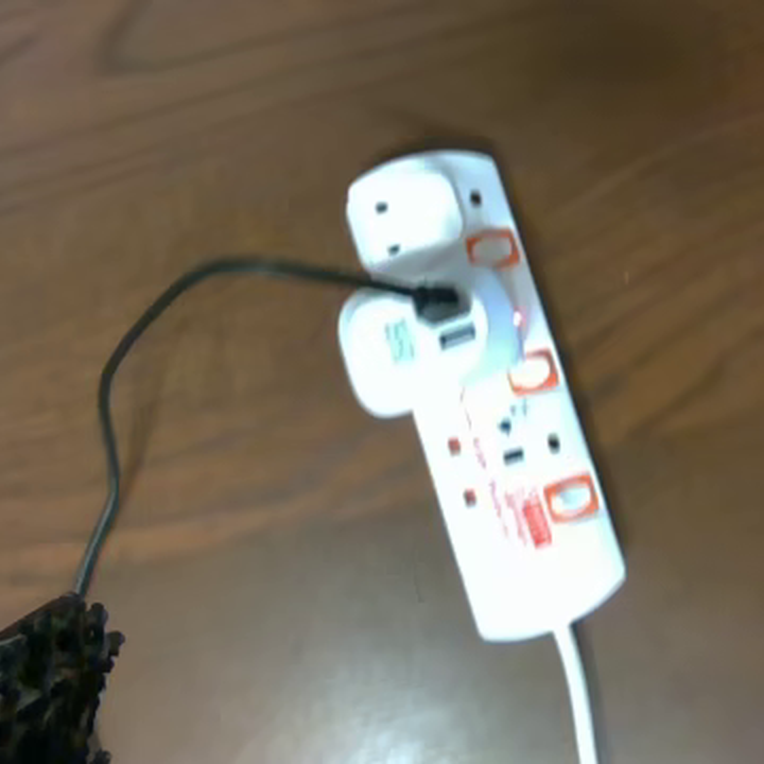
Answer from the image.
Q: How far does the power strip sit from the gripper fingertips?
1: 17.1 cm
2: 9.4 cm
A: 1
